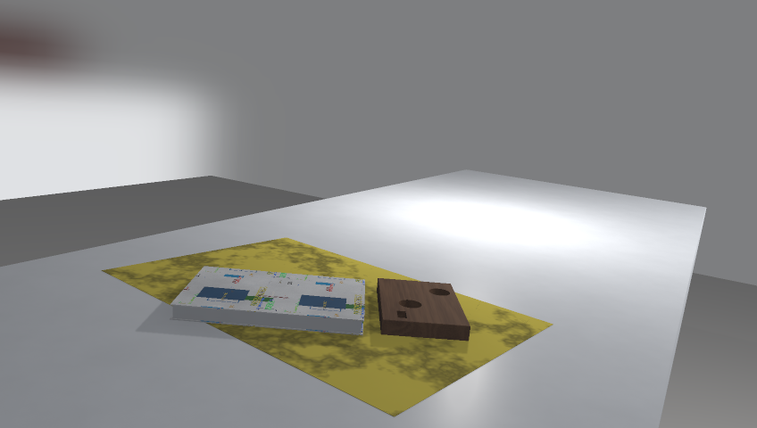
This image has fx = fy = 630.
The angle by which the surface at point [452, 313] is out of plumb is 90°.
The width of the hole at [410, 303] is 2.3cm.
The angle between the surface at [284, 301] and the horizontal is 0°.
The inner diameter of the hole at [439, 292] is 2.3cm.
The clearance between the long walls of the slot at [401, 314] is 0.9cm.
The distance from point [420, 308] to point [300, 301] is 11.8cm.
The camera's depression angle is 12°.
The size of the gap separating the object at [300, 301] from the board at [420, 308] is 1.4cm.
